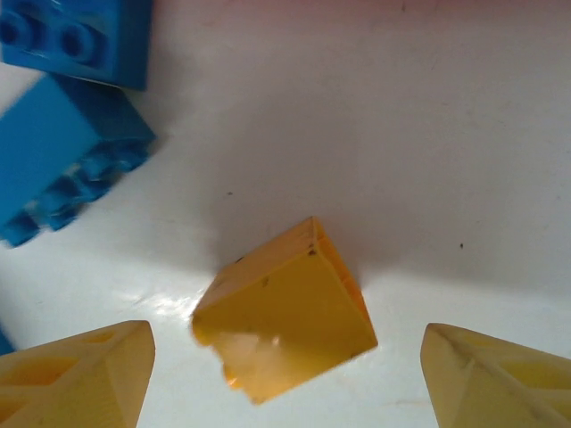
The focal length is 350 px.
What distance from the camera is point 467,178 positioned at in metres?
0.108

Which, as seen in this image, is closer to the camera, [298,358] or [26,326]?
[298,358]

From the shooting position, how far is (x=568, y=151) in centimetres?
10.4

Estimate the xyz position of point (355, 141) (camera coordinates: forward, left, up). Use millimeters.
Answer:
(108, -22, 22)

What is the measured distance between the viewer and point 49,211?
0.298 ft

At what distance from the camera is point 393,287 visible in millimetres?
118

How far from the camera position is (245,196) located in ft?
0.374

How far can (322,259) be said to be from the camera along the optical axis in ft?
0.278

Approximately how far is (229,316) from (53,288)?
0.079m

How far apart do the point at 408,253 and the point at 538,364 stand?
1.91 inches

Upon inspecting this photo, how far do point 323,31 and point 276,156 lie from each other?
1.53 inches

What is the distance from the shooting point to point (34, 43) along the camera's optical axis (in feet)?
0.287

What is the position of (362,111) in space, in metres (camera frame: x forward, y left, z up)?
(0.106, -0.024, 0.031)

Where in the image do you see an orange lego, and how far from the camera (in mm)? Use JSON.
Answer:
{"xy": [284, 312], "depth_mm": 88}

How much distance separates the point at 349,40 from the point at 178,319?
108 millimetres

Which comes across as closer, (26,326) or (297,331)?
(297,331)

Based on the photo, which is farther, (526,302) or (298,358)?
(526,302)

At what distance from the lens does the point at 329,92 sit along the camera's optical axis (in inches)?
4.14
